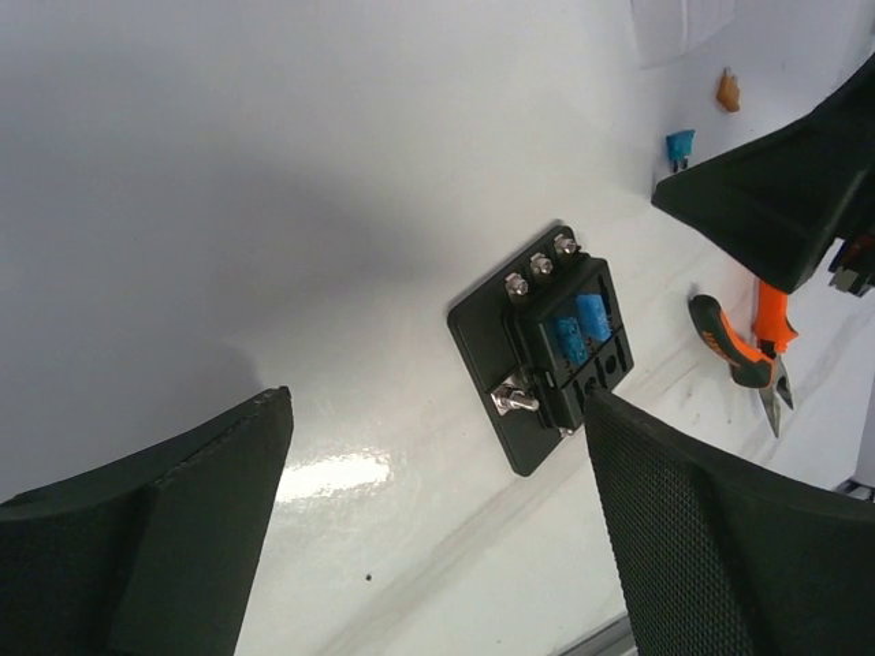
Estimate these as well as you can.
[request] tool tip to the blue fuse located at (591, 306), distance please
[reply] The distance separating the blue fuse located at (591, 306) from the fingertips is 85 mm.
